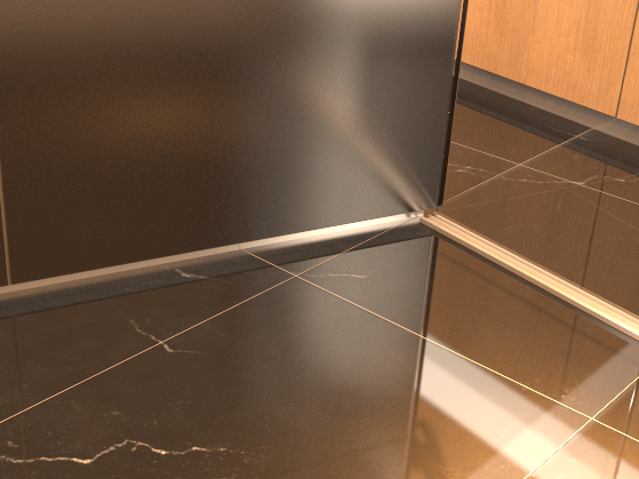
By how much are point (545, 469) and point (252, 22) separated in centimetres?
145

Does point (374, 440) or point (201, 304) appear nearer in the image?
point (374, 440)

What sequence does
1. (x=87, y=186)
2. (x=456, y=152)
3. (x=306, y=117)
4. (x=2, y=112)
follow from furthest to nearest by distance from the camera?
1. (x=456, y=152)
2. (x=306, y=117)
3. (x=87, y=186)
4. (x=2, y=112)

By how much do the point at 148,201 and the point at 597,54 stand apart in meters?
1.34

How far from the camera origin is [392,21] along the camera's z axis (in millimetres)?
3110

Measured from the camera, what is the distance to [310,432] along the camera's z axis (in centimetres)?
245

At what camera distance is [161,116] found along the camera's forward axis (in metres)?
2.88

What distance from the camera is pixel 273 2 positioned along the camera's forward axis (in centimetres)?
289

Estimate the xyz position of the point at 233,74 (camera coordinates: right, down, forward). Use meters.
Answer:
(-0.25, -0.48, 2.93)

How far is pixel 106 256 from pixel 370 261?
2.76 ft

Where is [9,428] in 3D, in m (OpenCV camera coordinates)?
(-0.74, 0.45, 2.39)

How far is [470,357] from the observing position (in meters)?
2.79

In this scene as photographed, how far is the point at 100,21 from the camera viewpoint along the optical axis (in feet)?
8.77

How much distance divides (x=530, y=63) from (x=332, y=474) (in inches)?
55.5

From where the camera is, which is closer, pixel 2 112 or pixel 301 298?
pixel 2 112

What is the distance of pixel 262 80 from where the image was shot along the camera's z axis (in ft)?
9.79

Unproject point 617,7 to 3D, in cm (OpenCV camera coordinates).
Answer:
(80, -62, 276)

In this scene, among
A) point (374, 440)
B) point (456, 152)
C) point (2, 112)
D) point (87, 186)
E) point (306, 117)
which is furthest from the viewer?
point (456, 152)

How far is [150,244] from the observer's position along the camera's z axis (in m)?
3.04

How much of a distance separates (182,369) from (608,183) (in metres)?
1.31

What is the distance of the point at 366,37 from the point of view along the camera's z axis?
10.1 feet

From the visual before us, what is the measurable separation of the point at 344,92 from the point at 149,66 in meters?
0.65
